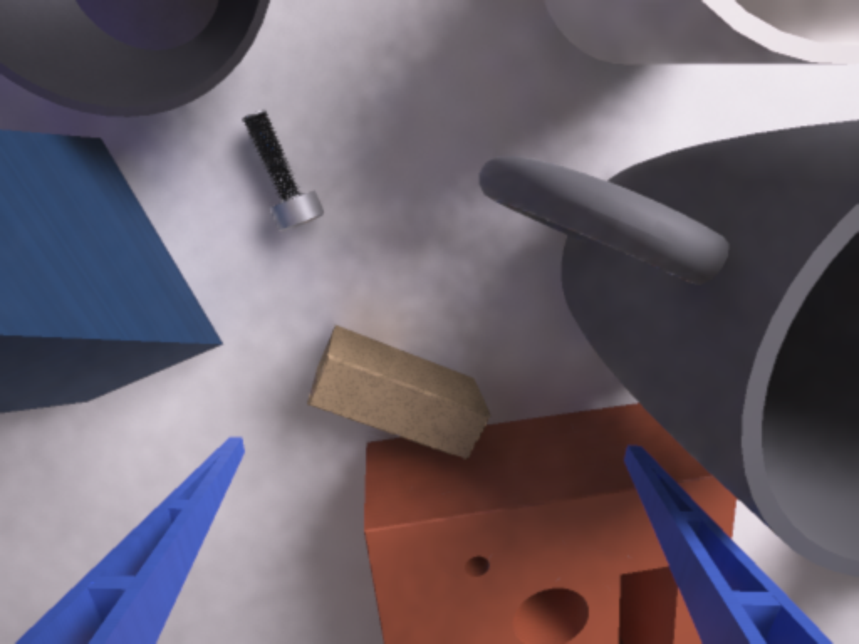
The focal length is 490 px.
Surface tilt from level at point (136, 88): 57°
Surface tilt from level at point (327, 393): 0°
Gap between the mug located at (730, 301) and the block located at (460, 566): 0.015 m
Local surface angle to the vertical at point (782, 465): 1°
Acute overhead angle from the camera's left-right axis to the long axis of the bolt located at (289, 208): 70°
